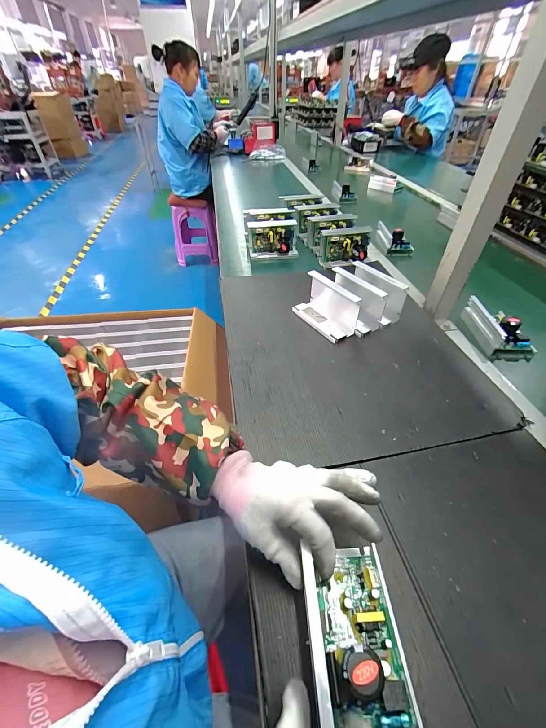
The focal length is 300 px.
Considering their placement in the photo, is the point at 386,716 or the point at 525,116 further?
the point at 525,116

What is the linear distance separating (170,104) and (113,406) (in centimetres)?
222.8

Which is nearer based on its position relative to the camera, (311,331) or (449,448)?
(449,448)

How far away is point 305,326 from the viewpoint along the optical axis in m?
0.582

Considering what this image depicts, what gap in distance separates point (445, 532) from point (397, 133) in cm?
225.3

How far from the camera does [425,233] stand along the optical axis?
51.36 inches

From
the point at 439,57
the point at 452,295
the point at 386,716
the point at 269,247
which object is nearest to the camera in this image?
the point at 386,716

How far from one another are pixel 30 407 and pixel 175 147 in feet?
6.888

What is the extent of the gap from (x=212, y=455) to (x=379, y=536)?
0.562 ft

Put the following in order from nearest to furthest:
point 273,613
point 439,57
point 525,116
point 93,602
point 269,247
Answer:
1. point 93,602
2. point 273,613
3. point 525,116
4. point 269,247
5. point 439,57

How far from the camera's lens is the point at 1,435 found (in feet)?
0.599

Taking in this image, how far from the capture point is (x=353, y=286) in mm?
584

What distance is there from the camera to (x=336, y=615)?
10.44 inches

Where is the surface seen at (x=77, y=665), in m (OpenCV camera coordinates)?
(-0.106, 0.163, 0.163)

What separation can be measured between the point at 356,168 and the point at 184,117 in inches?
40.33

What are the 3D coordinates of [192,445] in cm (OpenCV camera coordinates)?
(-8.1, 8.2, 30.1)

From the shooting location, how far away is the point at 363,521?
10.73 inches

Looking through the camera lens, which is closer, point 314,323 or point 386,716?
point 386,716

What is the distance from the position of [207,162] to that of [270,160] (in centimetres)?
44.1

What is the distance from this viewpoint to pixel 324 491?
0.288m

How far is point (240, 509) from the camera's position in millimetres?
279

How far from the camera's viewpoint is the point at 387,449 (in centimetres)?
39.3

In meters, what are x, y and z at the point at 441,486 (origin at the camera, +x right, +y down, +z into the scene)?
(0.202, 0.147, 0.360)
